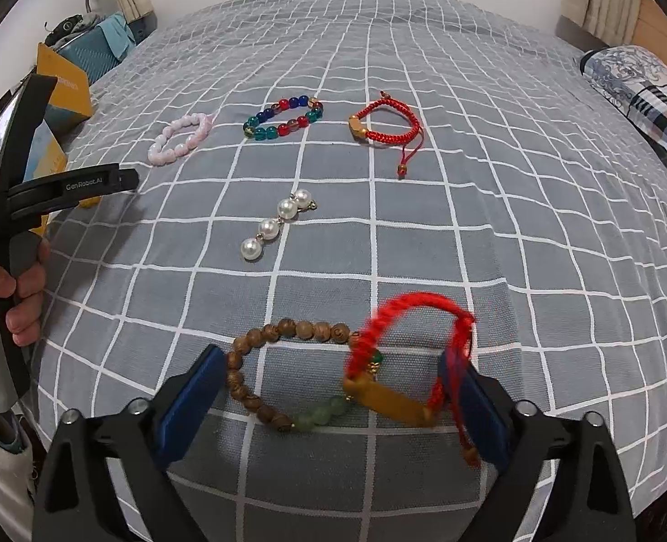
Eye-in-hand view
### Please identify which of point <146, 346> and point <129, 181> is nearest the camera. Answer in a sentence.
Point <146, 346> is closest.

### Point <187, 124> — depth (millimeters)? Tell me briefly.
230 mm, roughly.

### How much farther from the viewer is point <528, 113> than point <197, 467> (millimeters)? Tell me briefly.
149 mm farther.

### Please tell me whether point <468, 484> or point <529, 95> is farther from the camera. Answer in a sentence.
Point <529, 95>, it's more distant.

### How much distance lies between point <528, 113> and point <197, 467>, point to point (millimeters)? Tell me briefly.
approx 429 mm

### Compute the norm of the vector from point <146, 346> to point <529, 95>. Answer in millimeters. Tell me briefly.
~515 mm

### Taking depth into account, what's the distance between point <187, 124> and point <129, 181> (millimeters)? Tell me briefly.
Close to 94 mm.

